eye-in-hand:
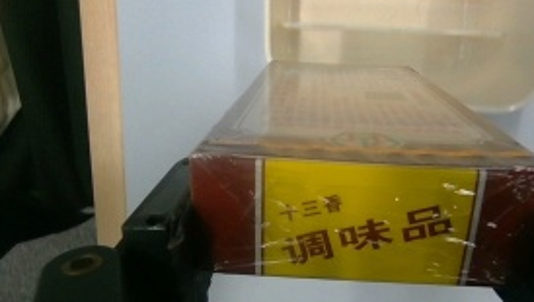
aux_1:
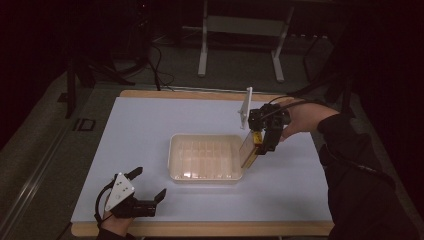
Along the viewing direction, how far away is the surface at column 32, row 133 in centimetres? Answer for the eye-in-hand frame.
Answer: 36.9
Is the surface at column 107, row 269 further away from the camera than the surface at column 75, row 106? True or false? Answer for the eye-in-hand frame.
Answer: false
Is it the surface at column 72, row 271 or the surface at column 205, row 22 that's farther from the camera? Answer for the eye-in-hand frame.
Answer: surface at column 205, row 22
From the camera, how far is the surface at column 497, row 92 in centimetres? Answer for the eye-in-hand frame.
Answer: 21.2
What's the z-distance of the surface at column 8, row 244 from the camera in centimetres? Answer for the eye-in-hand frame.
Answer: 44.1
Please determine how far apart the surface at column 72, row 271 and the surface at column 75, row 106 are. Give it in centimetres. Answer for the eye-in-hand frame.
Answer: 32.5
